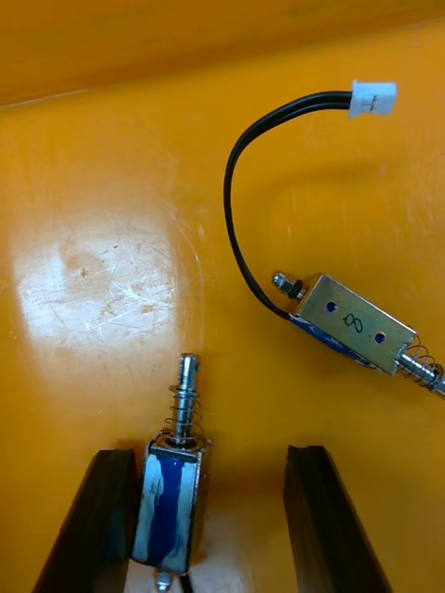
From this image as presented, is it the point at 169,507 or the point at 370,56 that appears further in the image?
the point at 370,56

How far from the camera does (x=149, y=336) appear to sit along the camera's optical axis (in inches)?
4.27

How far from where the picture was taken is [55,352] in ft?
0.356

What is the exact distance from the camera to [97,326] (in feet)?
0.357

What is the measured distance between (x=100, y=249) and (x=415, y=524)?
0.407 feet

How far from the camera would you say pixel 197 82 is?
0.111 m

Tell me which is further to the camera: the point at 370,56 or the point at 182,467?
the point at 370,56

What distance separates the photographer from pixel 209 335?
0.108m

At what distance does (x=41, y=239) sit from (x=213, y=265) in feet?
0.174

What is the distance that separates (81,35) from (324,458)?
124 millimetres

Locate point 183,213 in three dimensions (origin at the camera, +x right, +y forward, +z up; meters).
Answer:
(-0.009, 0.110, 0.022)

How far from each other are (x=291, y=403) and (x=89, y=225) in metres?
0.081

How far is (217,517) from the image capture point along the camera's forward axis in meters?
0.106

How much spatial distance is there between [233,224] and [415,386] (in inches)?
2.85

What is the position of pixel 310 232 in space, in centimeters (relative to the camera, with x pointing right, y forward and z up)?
(2.9, 11.0, 1.7)

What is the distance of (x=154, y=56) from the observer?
0.104m

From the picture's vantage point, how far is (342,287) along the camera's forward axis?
0.095 meters

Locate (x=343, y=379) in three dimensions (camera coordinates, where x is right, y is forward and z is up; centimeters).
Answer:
(3.8, 10.8, -2.7)

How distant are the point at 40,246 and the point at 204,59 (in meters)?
0.075

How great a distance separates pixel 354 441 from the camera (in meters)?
0.107

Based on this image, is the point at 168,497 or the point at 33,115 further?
the point at 33,115
